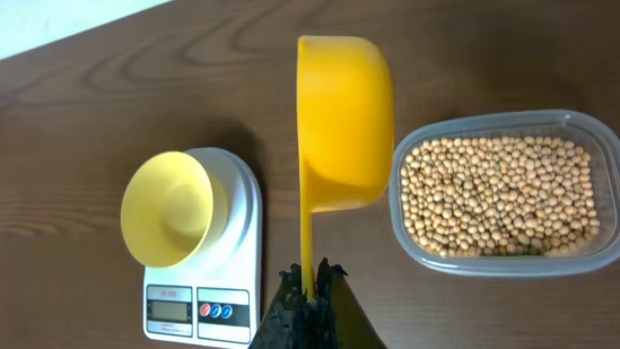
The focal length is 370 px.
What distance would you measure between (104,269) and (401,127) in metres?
0.429

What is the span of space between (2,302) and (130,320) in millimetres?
264

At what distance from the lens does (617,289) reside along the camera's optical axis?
295 millimetres

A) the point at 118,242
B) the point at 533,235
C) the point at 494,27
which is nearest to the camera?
the point at 533,235

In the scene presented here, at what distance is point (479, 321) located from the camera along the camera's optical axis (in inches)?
12.76

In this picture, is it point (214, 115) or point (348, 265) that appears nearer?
point (348, 265)

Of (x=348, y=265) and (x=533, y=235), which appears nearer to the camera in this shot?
(x=533, y=235)

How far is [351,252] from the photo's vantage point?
1.237ft

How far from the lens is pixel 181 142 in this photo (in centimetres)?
49.0

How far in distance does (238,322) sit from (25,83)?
619 mm

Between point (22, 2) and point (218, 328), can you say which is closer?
point (218, 328)

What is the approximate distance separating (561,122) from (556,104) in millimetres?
83

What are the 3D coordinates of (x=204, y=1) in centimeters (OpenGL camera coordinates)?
(-15.5, 25.5, -53.0)

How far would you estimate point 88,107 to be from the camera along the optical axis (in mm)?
576

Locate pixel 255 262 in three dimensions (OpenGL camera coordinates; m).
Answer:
(-0.058, -0.093, -0.390)

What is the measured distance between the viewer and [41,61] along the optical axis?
2.147ft

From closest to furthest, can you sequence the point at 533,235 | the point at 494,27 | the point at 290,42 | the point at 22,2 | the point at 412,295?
the point at 533,235
the point at 412,295
the point at 494,27
the point at 290,42
the point at 22,2

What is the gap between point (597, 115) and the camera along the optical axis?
32.4 cm

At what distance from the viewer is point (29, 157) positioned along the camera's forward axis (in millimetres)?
605

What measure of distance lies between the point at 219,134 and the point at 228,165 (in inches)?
3.07

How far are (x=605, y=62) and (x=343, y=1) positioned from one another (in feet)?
0.903

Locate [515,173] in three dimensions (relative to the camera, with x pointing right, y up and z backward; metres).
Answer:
(0.165, 0.001, -0.297)

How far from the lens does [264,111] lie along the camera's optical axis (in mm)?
451
